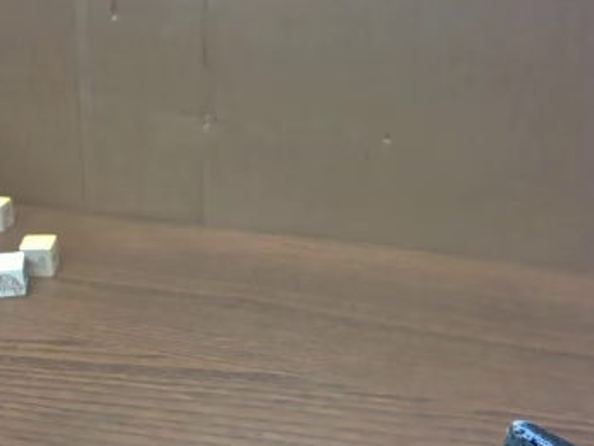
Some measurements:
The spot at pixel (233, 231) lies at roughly 24.8 in from the camera.
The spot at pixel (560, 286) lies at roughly 22.7 in from the camera.
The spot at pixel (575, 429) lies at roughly 15.0 in from the camera.
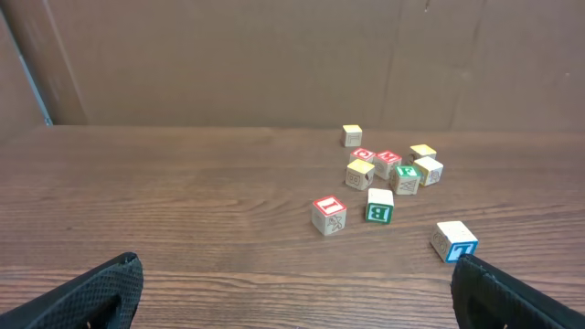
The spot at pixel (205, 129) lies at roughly 23.9 in from the camera.
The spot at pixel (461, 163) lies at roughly 19.5 in from the camera.
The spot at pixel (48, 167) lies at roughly 18.6 in from the camera.
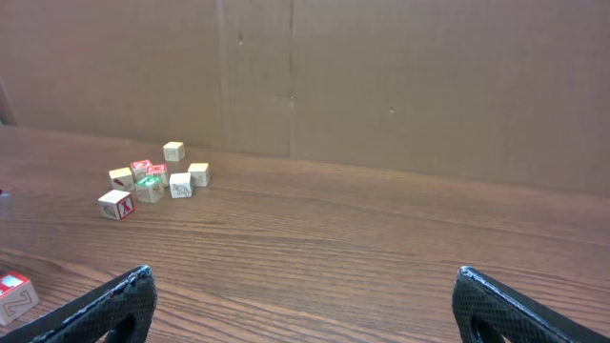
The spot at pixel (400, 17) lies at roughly 19.9 in from the camera.
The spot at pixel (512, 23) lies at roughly 18.6 in from the camera.
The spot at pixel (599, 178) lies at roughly 20.9 in from the camera.
